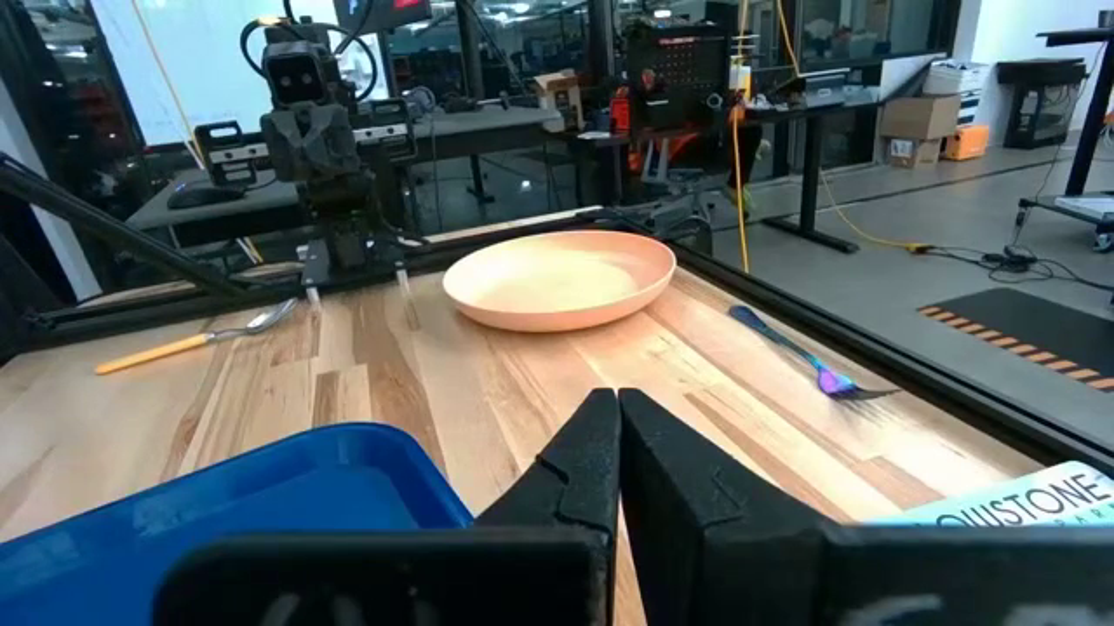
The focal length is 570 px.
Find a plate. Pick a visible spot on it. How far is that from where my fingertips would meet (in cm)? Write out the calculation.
Where the fingertips would meet: pixel (620, 412), depth ≈ 10.9 cm
Plate: pixel (554, 280), depth ≈ 67.5 cm
Ahead = object depth - fingertip depth = 67.5 - 10.9 = 56.6 cm
Right of the fingertips ≈ -2.4 cm
Down from the fingertips ≈ -6.0 cm
Total distance = sqrt(ahead^2 + right^2 + down^2) = sqrt(56.6^2 + (-2.4)^2 + (-6.0)^2) = 57.0 cm
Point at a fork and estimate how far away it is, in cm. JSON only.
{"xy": [838, 385], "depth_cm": 41.1}
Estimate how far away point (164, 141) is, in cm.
248.6
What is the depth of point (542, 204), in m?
3.580
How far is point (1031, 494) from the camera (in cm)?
28.5
